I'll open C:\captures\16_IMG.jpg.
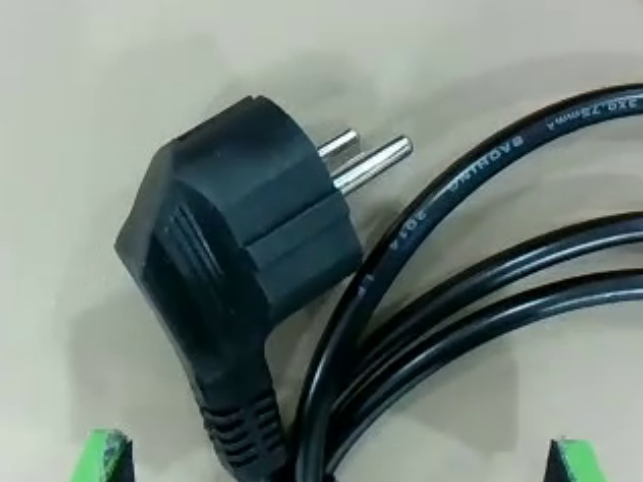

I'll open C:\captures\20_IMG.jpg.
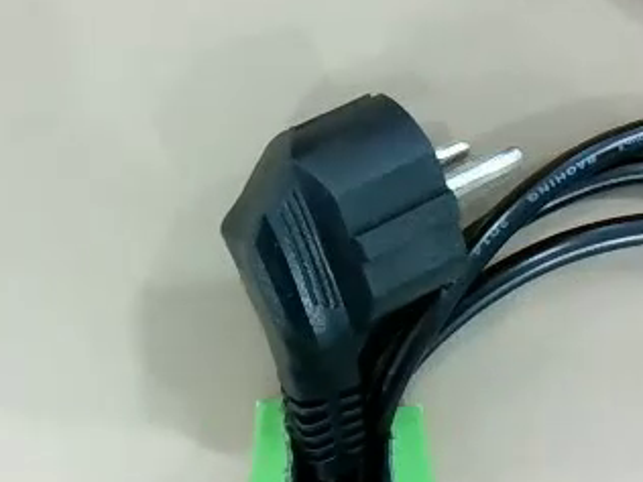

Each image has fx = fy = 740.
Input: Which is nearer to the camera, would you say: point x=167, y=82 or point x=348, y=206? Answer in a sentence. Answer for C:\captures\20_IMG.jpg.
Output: Measured from the camera, the closer of point x=167, y=82 and point x=348, y=206 is point x=348, y=206.
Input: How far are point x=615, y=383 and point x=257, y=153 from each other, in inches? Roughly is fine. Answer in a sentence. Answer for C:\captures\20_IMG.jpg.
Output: The real-world distance between point x=615, y=383 and point x=257, y=153 is approximately 4 inches.
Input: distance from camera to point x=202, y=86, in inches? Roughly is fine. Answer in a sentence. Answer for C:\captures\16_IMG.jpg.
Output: From the look of it, point x=202, y=86 is 6 inches from the camera.
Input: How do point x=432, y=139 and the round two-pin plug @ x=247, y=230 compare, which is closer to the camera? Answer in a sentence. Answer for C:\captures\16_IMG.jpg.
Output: In the depth comparison of point x=432, y=139 and the round two-pin plug @ x=247, y=230, the closer one is the round two-pin plug @ x=247, y=230.
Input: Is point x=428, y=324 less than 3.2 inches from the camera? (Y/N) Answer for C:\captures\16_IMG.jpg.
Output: N
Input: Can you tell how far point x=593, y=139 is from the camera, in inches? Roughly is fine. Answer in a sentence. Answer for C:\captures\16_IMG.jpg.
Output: From the lens, point x=593, y=139 is about 6 inches away.
